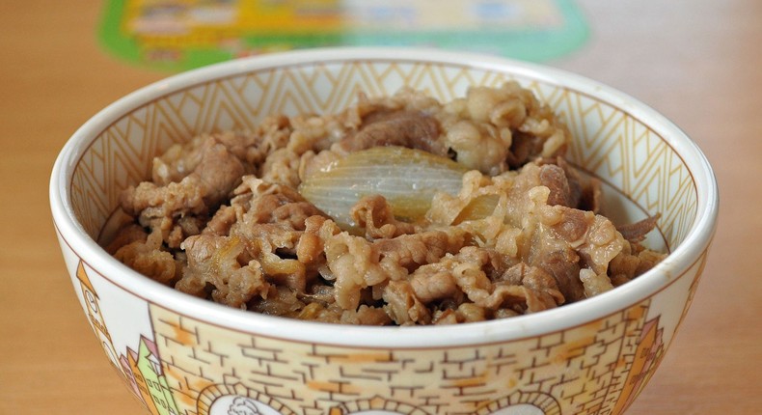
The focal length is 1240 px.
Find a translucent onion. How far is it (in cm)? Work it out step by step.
Location: (384, 180)
Edges: (299, 190), (467, 169)
Size in pixels = √((467 − 299)² + (190 − 169)²) = 169 px
True size ≈ 4.3 cm
Distance = focal length × true size / size in pixels = 1240 × 4.3 / 169 = 31.6 cm
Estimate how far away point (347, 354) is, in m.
0.242
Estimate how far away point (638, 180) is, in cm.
34.1
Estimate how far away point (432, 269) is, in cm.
27.7
